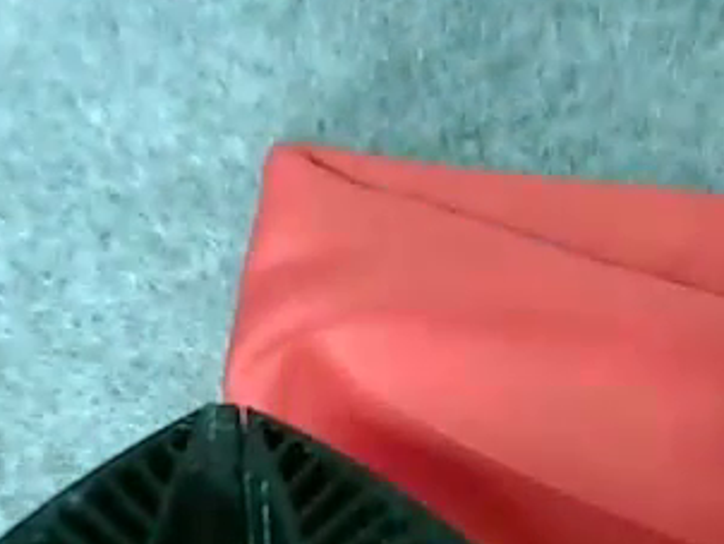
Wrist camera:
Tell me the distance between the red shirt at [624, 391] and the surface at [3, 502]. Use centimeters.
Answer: Around 9.8 cm
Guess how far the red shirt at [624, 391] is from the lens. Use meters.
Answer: Around 0.150 m
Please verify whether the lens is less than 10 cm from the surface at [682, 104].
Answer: No
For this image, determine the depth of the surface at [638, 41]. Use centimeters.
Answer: Around 16.0 cm
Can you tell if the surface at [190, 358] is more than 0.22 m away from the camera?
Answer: No
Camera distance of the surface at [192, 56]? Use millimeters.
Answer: Around 157 mm
